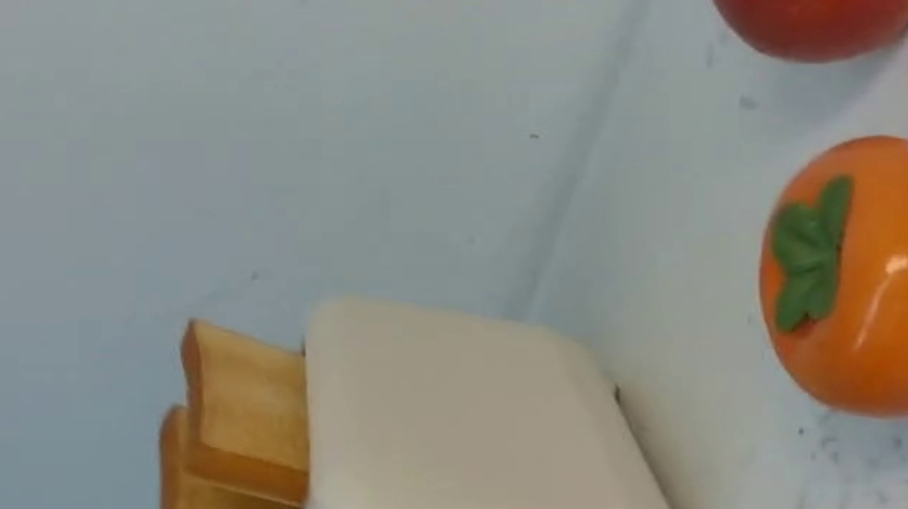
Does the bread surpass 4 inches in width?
no
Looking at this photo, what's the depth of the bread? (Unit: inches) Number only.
20.4
